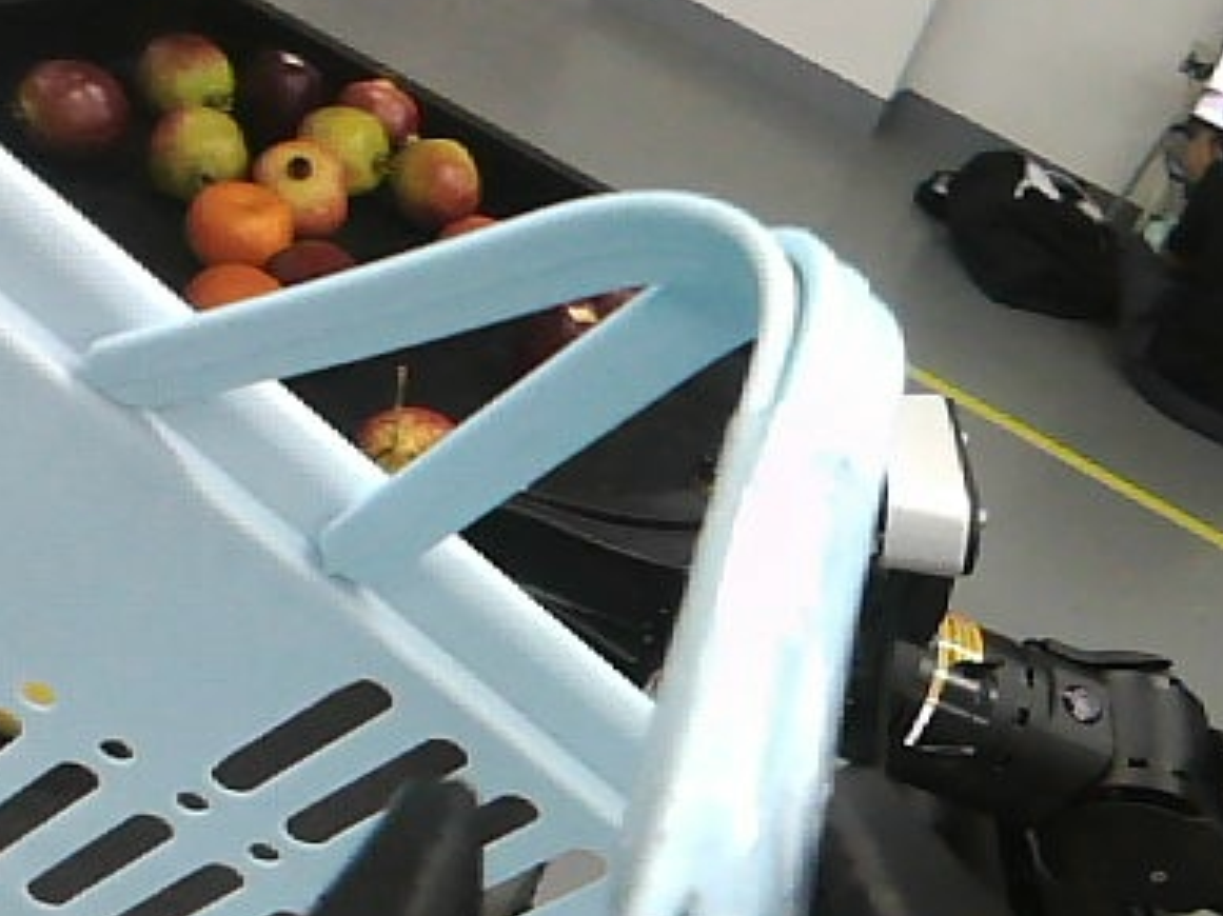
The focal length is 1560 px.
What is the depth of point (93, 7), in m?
1.304
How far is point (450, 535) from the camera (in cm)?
22.4
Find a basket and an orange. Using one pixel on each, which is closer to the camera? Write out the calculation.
Basket: pixel (67, 652), depth ≈ 25.5 cm
Orange: pixel (235, 222), depth ≈ 109.8 cm
Comparison: 25.5 < 109.8
Closer: basket
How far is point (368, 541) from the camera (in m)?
0.229
